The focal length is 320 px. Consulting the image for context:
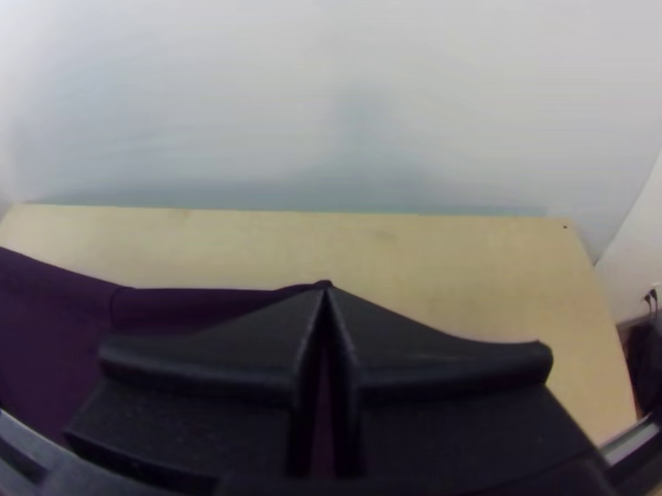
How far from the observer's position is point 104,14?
0.263 meters

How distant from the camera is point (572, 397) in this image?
0.249m

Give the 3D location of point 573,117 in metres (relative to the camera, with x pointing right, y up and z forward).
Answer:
(0.365, 0.183, 0.353)

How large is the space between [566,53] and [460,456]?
0.477 meters

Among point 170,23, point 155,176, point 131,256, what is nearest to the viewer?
point 170,23

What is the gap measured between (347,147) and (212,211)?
22.3 cm

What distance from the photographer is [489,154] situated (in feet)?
1.379

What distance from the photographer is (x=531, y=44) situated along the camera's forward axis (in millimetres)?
287

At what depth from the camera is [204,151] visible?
0.439 m

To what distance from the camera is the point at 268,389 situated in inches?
1.53

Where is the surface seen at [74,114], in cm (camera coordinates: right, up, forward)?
(-42.9, 20.7, 37.7)

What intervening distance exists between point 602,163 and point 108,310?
2.553 ft

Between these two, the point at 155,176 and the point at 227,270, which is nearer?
the point at 227,270

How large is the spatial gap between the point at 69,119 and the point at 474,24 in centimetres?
62.9

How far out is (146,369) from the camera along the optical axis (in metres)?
0.038

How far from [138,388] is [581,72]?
52.7 centimetres

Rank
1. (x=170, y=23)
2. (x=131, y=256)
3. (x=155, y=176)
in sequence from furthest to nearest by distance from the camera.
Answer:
(x=155, y=176) > (x=131, y=256) > (x=170, y=23)

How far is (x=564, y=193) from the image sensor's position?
46.5 centimetres

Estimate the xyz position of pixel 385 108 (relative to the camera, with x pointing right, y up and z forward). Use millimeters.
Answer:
(70, 176, 381)

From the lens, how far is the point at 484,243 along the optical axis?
39.8cm

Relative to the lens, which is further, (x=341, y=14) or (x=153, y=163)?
(x=153, y=163)

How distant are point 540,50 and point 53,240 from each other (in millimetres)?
839

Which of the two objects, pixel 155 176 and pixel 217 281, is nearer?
pixel 217 281
